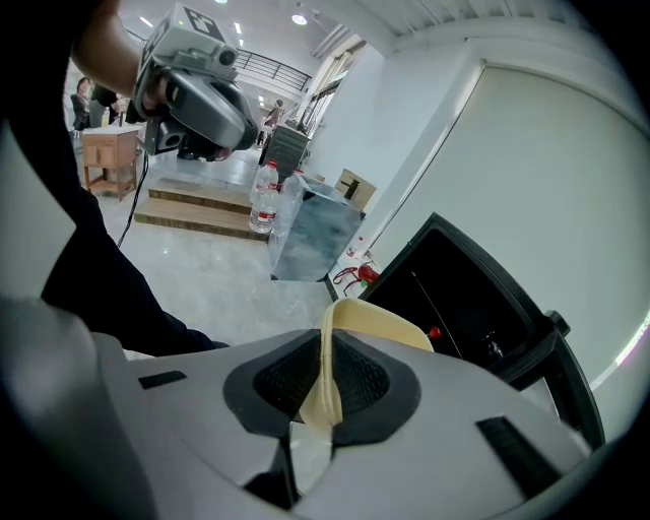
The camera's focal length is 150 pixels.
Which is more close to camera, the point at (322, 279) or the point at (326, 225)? point at (326, 225)
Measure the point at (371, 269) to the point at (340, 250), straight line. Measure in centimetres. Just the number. 32
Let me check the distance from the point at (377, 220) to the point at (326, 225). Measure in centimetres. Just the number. 45
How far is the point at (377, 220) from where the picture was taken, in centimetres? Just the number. 123
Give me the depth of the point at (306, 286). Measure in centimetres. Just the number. 143
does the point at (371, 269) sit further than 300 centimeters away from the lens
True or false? False.
